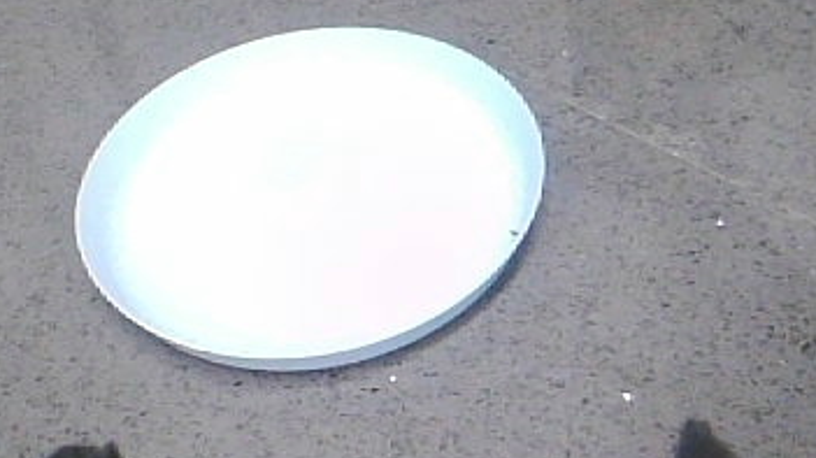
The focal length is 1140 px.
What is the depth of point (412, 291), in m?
0.415
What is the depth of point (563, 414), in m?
0.377
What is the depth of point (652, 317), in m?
0.399
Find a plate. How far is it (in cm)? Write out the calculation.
Position in the image: (317, 194)
Edge pixels: (77, 198), (538, 198)
Apparent size = 538 - 77 = 461 px
Actual size ≈ 18.0 cm
Distance from the camera = focal length × actual size / apparent size = 1140 × 18.0 / 461 = 44.5 cm
